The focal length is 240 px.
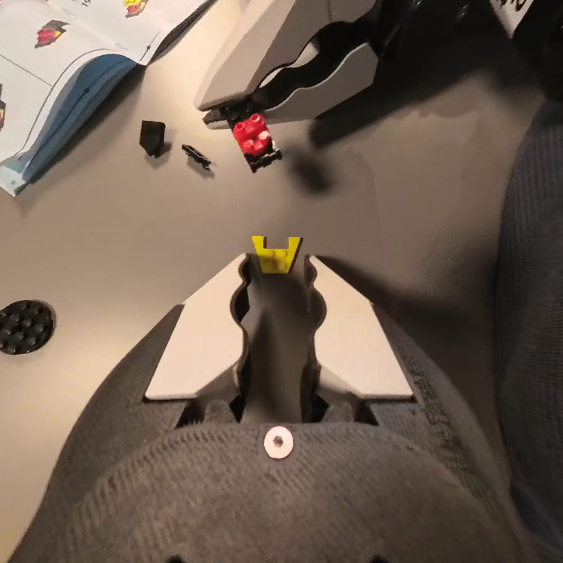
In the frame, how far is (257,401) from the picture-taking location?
0.456 feet

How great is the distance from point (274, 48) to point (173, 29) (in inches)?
5.89

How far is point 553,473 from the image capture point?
0.103 m

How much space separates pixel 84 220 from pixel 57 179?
0.038m

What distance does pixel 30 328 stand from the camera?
140 mm

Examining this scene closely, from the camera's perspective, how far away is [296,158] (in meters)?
0.169

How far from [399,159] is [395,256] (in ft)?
0.241

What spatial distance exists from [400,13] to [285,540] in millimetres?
199

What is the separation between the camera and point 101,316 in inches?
5.75

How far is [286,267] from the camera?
15.2 centimetres

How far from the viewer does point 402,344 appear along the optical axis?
78 millimetres

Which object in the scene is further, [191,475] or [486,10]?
[486,10]

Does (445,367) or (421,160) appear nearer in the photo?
(445,367)

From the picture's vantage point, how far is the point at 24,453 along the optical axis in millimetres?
131

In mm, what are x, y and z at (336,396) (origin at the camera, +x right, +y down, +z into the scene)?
(16, 34, 70)

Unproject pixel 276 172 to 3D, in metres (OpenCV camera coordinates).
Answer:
(-0.003, -0.077, 0.167)

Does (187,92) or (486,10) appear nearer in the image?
(486,10)

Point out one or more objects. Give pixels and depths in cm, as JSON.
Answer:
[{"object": "dark chair", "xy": [533, 274], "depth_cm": 12.3}, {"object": "yellow wedge plate", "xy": [272, 262], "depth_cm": 15.3}, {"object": "black slope brick", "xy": [152, 137], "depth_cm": 16.1}, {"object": "round black plate", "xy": [24, 327], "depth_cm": 14.0}, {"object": "open instruction booklet", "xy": [61, 76], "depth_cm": 15.0}, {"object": "beige table", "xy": [152, 231], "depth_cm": 15.7}]
